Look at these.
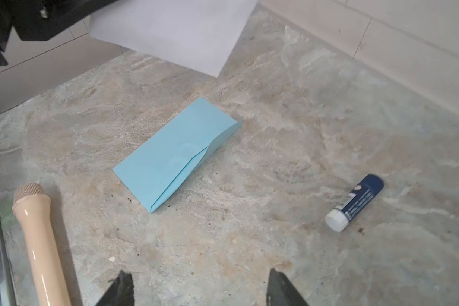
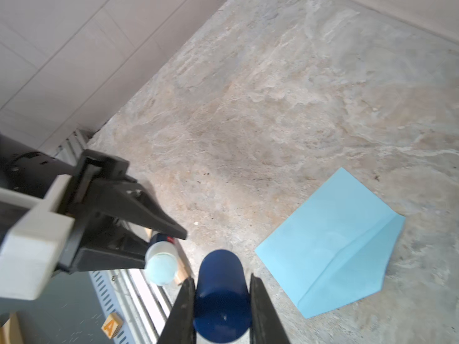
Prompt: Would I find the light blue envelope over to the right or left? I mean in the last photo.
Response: right

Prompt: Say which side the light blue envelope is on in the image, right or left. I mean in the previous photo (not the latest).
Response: left

